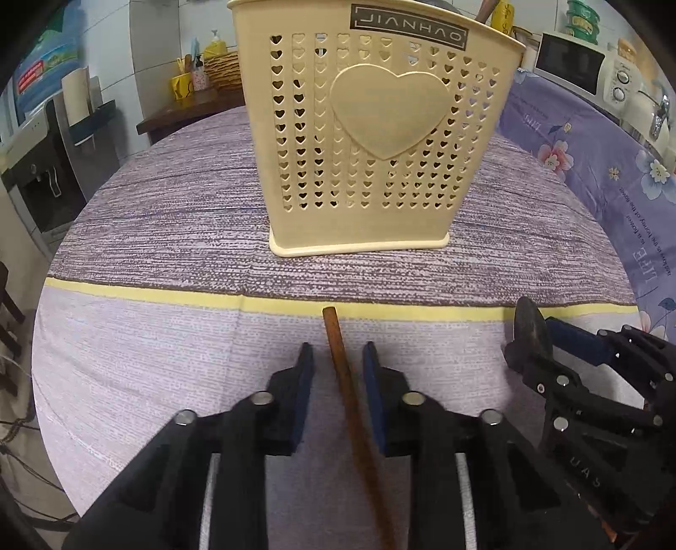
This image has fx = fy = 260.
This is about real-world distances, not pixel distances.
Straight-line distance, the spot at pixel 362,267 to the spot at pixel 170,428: 5.5 inches.
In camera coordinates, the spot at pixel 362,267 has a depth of 6.5 inches.
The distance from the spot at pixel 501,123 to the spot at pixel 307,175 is 38.5 inches.
